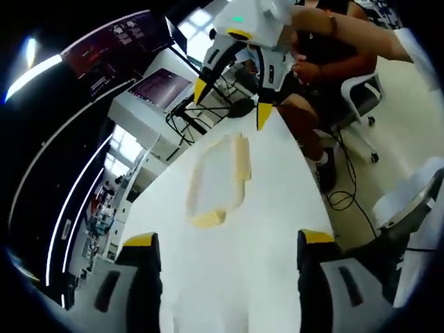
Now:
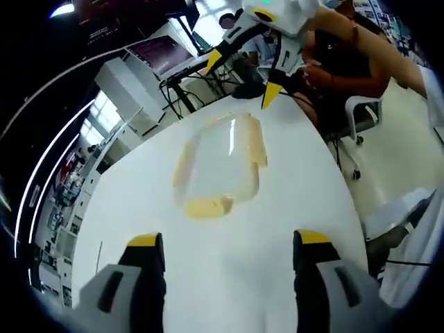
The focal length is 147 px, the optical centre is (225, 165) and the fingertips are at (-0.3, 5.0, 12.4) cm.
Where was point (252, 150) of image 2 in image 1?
[239, 169]
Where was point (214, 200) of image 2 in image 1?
[212, 212]
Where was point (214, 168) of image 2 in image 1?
[214, 188]
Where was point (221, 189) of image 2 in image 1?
[217, 204]
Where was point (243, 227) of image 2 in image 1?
[232, 232]
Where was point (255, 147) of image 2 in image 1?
[242, 166]
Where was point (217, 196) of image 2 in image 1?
[214, 210]
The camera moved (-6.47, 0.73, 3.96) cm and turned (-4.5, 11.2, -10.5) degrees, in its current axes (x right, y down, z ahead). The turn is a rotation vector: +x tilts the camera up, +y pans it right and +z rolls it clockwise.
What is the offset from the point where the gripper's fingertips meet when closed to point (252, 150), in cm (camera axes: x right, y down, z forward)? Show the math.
Same point in image 1: (239, 169)
Lens distortion: small
Corrected for the turn = (239, 169) rotated by (4.5, -11.2, 10.5) degrees = (210, 157)
Shift in x = 210 - 252 = -42 px
Pixels from centre = 210 - 225 = -15 px
Depth = (focal length × move right - pixels from centre × move ahead) / shift = (147 × (-6.47) - (-15) × 3.96) / (-42) = (-951.09 - (-59.4)) / (-42) = -891.69 / (-42) = 21.2 cm
Right of the camera = (x - centre x) × depth / focal length = (252 - 225) × 21.2 / 147 = 3.9 cm
Down from the camera = (y - centre y) × depth / focal length = (150 - 165) × 21.2 / 147 = -2.2 cm
Offset = (right, down, depth) - fingertips = (3.9, -2.2, 21.2) - (-0.3, 5.0, 12.4) = (4.2, -7.2, 8.8) cm
If I closed now, would that point be between the fingertips? no
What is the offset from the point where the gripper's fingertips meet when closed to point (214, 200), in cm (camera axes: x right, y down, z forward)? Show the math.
Same point in image 1: (212, 212)
Lens distortion: small
Corrected for the turn = (212, 212) rotated by (4.5, -11.2, 10.5) degrees = (175, 195)
Shift in x = 175 - 214 = -39 px
Pixels from centre = 175 - 225 = -50 px
Depth = (focal length × move right - pixels from centre × move ahead) / shift = (147 × (-6.47) - (-50) × 3.96) / (-39) = (-951.09 - (-198)) / (-39) = -753.09 / (-39) = 19.3 cm
Right of the camera = (x - centre x) × depth / focal length = (214 - 225) × 19.3 / 147 = -1.4 cm
Down from the camera = (y - centre y) × depth / focal length = (200 - 165) × 19.3 / 147 = 4.6 cm
Offset = (right, down, depth) - fingertips = (-1.4, 4.6, 19.3) - (-0.3, 5.0, 12.4) = (-1.1, -0.4, 6.9) cm
If I closed now, would that point be between the fingertips? no
